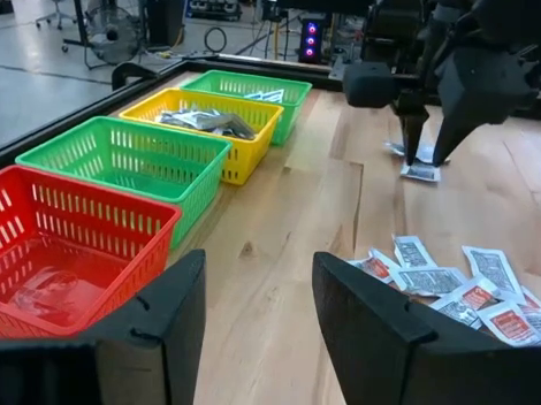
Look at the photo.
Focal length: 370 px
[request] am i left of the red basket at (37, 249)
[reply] No
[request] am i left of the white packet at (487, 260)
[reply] Yes
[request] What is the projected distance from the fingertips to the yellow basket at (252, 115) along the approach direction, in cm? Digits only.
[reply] 39.8
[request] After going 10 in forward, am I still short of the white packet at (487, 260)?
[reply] No
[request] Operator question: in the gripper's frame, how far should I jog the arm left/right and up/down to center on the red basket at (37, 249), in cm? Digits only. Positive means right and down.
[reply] -17.2, 8.8
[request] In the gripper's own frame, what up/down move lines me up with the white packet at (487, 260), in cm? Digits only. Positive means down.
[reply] 10.3
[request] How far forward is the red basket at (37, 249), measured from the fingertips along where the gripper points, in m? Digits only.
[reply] 0.182
